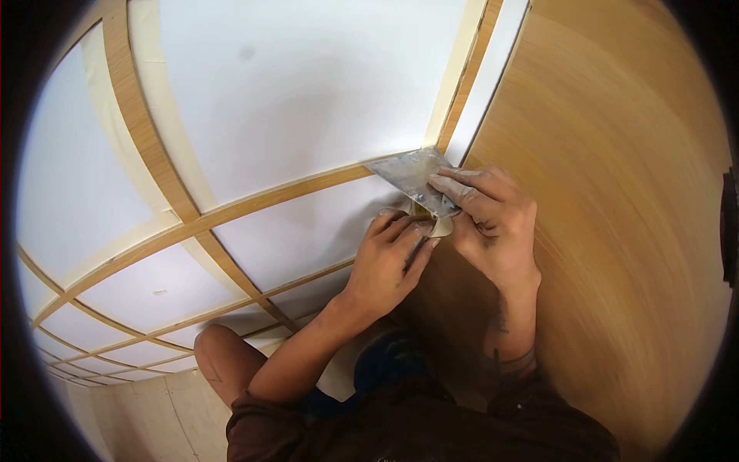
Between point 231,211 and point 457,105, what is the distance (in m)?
0.277

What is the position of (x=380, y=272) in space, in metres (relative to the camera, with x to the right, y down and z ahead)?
(0.001, 0.051, 0.265)

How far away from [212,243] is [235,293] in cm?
16.6

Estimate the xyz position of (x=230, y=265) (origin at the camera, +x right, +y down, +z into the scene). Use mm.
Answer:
(-200, 51, 269)

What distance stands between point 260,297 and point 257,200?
251 millimetres

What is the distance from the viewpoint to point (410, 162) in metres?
0.263

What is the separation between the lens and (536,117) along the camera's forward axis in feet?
0.678

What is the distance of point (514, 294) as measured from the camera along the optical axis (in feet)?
0.717

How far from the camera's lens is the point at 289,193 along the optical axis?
23.1 centimetres

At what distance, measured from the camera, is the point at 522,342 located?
24.3cm

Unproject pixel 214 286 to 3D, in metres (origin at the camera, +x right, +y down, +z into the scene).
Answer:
(-0.269, 0.096, 0.310)

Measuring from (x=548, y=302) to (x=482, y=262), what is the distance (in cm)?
16.9

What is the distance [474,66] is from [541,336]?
0.389 metres

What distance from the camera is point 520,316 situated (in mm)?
227

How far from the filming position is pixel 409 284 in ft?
0.935

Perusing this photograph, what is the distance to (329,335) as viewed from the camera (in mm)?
277

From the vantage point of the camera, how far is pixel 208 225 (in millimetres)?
198

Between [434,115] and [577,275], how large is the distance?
0.271 m
